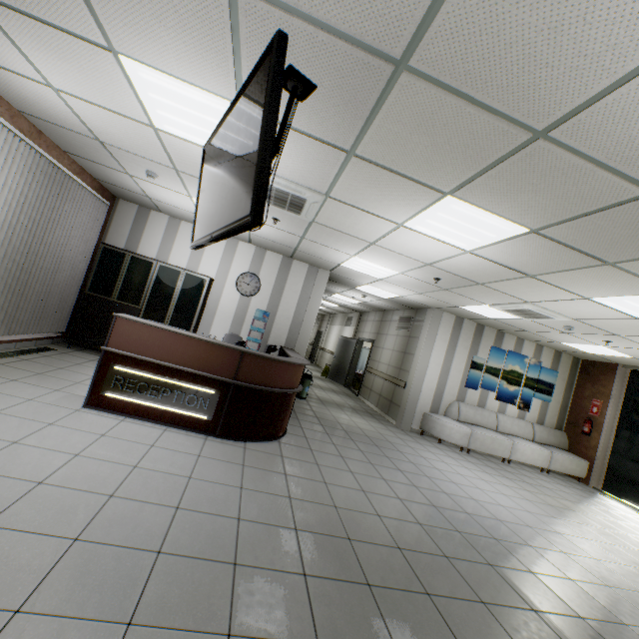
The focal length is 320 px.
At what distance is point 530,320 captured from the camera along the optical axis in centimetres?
680

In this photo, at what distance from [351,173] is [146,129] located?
2367 mm

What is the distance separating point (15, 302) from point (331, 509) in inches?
218

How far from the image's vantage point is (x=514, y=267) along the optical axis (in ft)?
13.9

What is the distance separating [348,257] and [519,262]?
291 cm

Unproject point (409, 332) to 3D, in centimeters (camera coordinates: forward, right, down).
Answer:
(938, 265, 40)

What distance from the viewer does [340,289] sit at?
989 centimetres

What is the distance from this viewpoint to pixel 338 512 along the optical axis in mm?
3242

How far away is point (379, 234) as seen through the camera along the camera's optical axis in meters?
4.52

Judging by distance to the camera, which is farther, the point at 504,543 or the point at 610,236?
the point at 504,543

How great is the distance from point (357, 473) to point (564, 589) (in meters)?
2.32

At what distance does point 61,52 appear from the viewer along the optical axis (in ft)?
8.77

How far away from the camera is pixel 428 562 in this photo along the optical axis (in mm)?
2855

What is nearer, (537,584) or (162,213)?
(537,584)

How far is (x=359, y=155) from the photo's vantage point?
9.32 feet

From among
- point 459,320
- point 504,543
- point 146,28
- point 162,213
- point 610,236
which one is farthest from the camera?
point 459,320

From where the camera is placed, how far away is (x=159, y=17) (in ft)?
6.69

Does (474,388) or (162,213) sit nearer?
(162,213)

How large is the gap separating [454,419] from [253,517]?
23.0 ft

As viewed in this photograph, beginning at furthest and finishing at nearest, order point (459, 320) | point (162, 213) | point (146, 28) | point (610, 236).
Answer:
point (459, 320) → point (162, 213) → point (610, 236) → point (146, 28)

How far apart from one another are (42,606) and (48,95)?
14.9ft

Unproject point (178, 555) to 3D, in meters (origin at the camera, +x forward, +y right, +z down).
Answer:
(2.10, -0.93, 1.55)

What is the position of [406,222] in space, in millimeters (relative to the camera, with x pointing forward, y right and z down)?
(3916, 1071, -1193)
